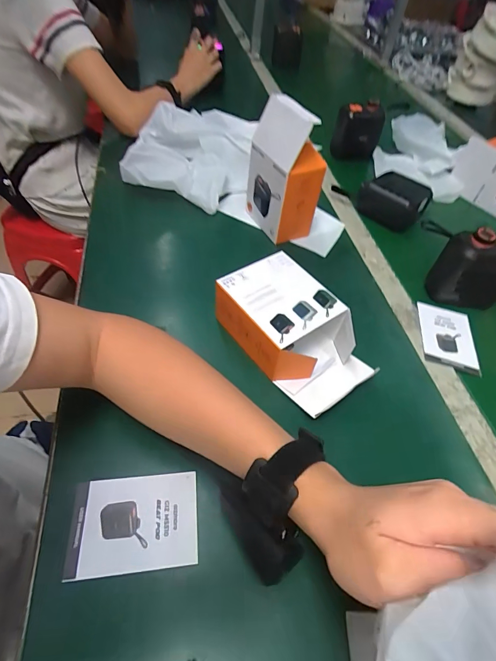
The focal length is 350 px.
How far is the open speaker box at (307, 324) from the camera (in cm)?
38.9
